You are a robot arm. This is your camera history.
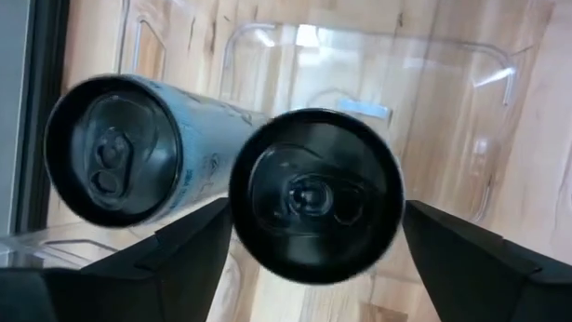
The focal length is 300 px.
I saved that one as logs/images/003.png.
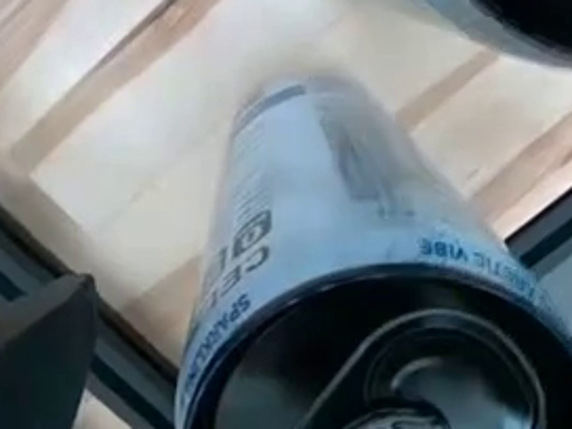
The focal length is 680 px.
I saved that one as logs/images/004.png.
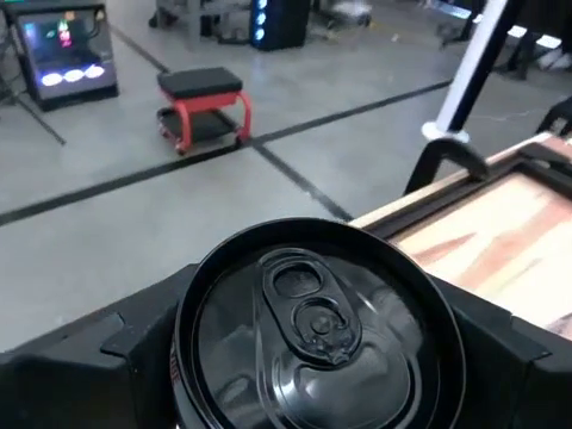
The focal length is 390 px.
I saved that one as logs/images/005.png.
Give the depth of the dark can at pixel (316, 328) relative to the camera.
Close to 3.0 inches.
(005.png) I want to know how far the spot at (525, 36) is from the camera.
The camera is 139.9 inches from the spot at (525, 36).
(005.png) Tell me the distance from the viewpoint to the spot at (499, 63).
Depth: 146.3 inches.
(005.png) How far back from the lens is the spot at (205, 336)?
Roughly 3.0 inches.
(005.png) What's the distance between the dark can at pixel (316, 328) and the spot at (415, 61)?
Somewhere around 156.6 inches.
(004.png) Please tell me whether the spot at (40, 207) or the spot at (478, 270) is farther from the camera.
That would be the spot at (40, 207).
